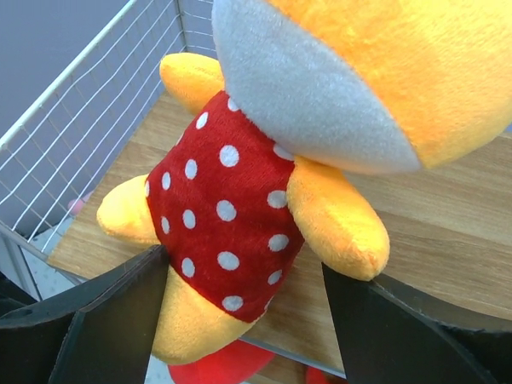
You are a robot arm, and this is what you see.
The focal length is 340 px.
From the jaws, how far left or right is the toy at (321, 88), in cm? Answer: right 2.0cm
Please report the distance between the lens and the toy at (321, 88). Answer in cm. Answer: 8.4cm
